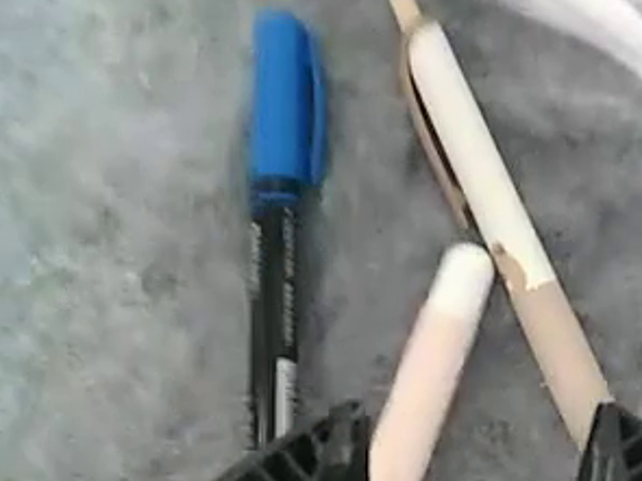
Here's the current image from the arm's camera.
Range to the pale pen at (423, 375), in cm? 20.4 cm
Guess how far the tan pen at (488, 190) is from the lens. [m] 0.208 m
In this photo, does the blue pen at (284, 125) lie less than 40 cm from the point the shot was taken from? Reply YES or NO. YES
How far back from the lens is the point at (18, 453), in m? 0.229 m
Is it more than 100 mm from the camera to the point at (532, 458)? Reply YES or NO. YES
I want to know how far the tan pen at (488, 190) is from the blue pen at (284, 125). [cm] 4.9 cm
